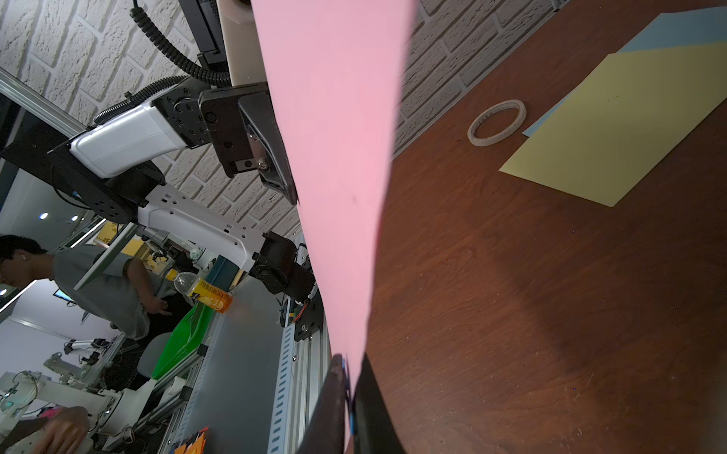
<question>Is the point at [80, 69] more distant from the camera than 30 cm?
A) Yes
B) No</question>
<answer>A)</answer>
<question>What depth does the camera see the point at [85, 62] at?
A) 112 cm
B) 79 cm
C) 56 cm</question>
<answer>C)</answer>
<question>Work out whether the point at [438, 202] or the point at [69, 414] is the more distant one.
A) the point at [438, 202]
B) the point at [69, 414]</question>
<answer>B)</answer>
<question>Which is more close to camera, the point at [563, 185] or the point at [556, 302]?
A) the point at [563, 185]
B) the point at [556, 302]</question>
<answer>B)</answer>
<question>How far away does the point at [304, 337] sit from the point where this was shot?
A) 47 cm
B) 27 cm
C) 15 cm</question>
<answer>A)</answer>
